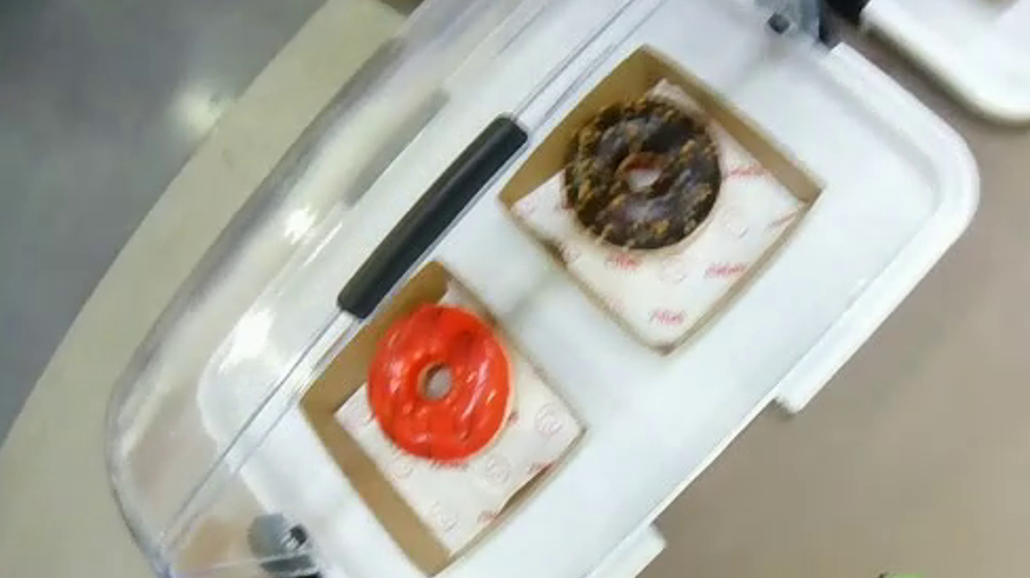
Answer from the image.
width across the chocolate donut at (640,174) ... 0.087 m
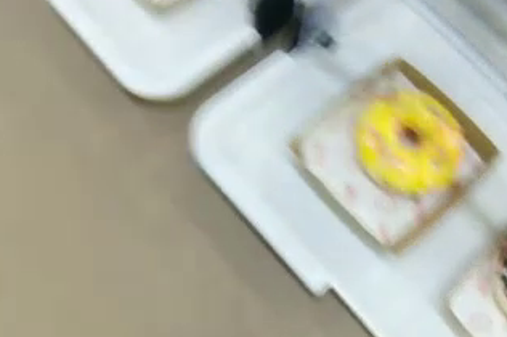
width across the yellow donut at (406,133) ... 0.091 m
